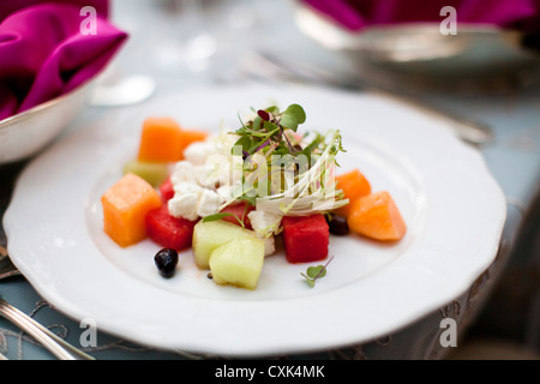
1. Please report the distance between the lens and the cantaloupe cube at pixel (129, 209). Report lengths in inches. Format: JSON
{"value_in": 15.5}
2. The green sprout garnish at pixel (287, 163) — how wide is it in reality in inches? Format: JSON
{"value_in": 2.6}
3. From end to end, how long is the cantaloupe cube at pixel (129, 209) in inches? Format: JSON
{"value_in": 1.4}
